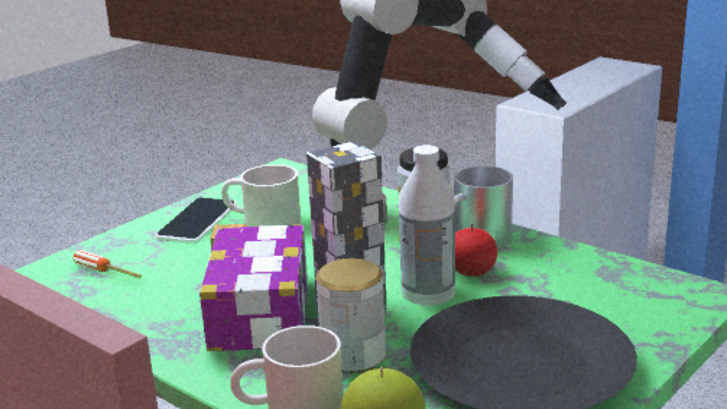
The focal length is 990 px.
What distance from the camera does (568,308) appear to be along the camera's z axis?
1.18 m

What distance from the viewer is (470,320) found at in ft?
3.86

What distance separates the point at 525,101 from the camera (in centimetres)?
253.6

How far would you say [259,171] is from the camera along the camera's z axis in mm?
1486

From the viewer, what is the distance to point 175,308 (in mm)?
1256

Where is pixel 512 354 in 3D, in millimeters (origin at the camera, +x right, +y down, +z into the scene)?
(168, 170, 1118)

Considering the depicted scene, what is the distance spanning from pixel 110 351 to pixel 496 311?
2.602ft

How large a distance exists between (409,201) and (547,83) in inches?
24.04

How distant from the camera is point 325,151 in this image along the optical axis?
1.17 meters

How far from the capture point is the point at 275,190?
1.42 metres

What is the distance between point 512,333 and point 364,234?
0.21 metres

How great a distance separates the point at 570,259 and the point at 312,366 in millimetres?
490

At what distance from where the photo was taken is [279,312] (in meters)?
1.14

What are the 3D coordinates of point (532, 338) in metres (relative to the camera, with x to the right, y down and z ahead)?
(0.196, 0.156, 1.147)

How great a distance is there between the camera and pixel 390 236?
1.43 m

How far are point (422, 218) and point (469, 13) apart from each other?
59.4 centimetres

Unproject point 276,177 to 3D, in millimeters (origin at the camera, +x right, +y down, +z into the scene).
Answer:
(-131, -42, 1494)
